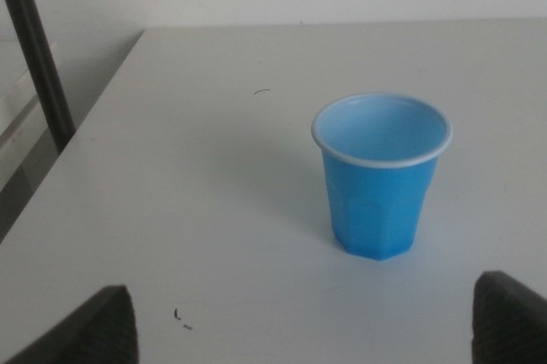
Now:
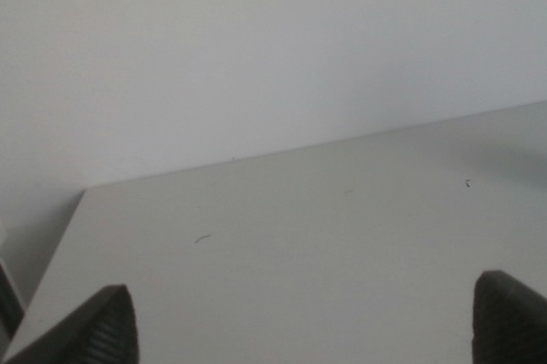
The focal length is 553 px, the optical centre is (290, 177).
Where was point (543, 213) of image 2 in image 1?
out of view
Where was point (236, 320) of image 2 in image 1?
[291, 169]
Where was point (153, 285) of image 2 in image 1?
[208, 125]
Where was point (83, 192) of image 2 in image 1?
[142, 32]
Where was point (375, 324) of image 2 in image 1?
[437, 194]
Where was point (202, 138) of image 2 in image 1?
out of view
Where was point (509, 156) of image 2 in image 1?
out of view
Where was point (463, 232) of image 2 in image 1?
[545, 125]
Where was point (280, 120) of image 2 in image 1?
out of view
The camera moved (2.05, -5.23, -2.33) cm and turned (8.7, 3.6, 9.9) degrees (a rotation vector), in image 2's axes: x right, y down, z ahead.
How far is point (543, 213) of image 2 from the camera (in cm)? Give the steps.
In image 1: out of view, so can't triangulate
Estimated depth: about 48.2 cm
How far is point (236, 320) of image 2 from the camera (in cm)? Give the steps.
In image 1: (291, 169)
Lens distortion: small
Corrected for the turn = (291, 169) rotated by (-8.7, -3.6, -9.9) degrees = (262, 256)
Disparity in y = 256 - 320 = -64 px
Pixels from centre = 256 - 177 = 79 px
Depth = (focal length * move down - pixels from centre * move ahead) / disparity = (553 * (-5.23) - 79 * (-2.33)) / (-64) = (-2892.19 - (-184.07)) / (-64) = -2708.12 / (-64) = 42.3 cm
